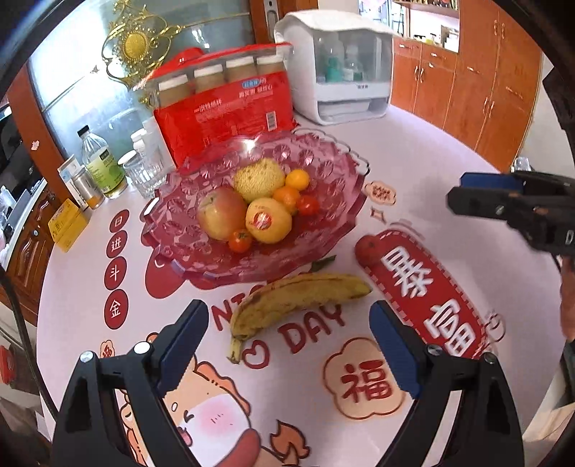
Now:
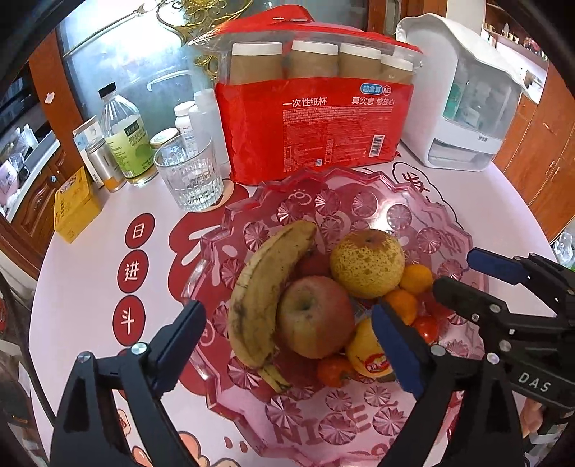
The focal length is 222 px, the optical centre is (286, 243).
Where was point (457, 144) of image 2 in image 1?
[339, 99]
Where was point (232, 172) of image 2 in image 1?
[175, 164]
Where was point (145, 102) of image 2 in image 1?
[110, 137]
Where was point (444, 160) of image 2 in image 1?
[340, 116]
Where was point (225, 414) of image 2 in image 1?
[163, 260]
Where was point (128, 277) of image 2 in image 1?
[114, 248]
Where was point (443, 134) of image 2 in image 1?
[324, 95]
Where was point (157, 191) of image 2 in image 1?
[129, 194]
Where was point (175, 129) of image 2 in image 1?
[134, 151]
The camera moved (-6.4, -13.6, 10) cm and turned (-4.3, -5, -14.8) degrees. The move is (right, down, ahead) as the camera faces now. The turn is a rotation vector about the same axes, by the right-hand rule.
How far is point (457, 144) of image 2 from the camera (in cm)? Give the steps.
Match in image 1: (339, 99)
Lens distortion: too large to triangulate
Estimated depth ≈ 27.2 cm
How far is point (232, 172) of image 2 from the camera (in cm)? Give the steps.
Match in image 1: (175, 164)
Lens distortion: too large to triangulate
Estimated depth ≈ 29.9 cm
